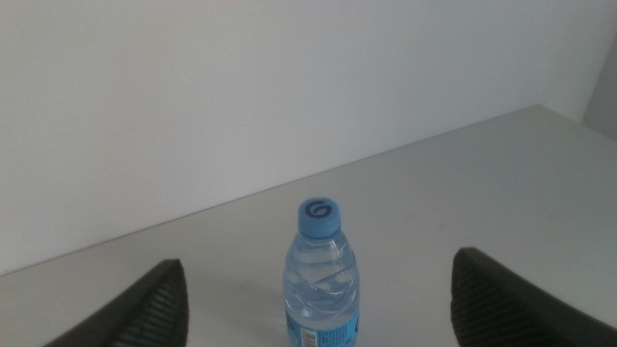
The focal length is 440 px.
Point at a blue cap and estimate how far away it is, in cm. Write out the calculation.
Position in the image: (318, 210)
Edges: (298, 218), (339, 218)
Span in pixels = 339 − 298 = 41 px
Physical span ≈ 3.1 cm
Depth = focal length × physical span ÷ span in pixels = 440 × 3.1 ÷ 41 = 33.3 cm
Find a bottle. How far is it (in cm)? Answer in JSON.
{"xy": [320, 276], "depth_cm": 32.8}
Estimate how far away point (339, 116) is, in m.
0.590
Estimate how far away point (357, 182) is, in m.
0.616
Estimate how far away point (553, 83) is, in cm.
77.6
